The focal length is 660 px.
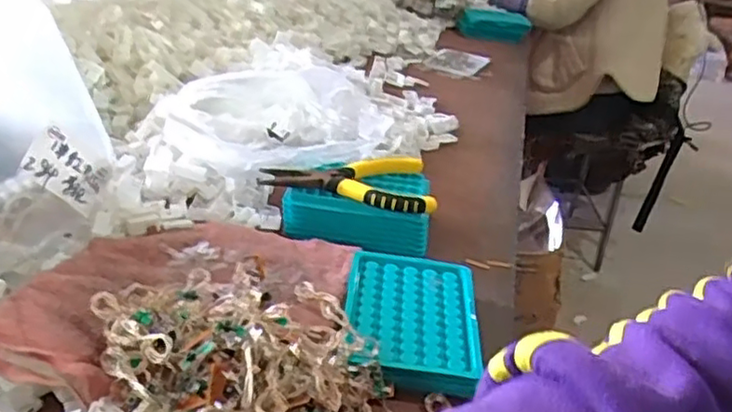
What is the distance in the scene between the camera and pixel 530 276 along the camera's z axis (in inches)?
59.13

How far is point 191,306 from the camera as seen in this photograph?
0.445 meters

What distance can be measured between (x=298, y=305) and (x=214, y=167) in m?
0.185

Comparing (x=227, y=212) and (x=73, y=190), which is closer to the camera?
(x=73, y=190)

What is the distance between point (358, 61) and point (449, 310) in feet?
2.364

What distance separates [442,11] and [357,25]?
291 mm

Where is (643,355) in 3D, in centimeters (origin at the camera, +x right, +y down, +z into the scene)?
(12.0, 6.5, 28.8)

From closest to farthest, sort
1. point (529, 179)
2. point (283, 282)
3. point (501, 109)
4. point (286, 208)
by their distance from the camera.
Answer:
point (283, 282) → point (286, 208) → point (501, 109) → point (529, 179)

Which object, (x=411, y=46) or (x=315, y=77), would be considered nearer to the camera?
(x=315, y=77)

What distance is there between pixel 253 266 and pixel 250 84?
250mm

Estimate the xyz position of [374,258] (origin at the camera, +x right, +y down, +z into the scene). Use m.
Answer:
(0.007, 0.043, 0.540)

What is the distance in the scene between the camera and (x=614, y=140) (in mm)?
1839

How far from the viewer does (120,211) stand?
554mm

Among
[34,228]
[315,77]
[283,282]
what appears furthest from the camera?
[315,77]

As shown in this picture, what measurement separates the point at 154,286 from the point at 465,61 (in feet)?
2.723

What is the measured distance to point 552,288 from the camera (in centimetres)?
151.1

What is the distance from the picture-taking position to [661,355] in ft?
0.938

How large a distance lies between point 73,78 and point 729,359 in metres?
0.443

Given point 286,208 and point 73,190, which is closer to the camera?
point 73,190

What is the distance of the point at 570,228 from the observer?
6.810 ft

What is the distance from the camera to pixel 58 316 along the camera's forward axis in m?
0.415

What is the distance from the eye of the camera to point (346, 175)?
23.93 inches

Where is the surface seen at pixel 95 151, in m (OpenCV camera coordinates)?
(-0.205, -0.041, 0.503)
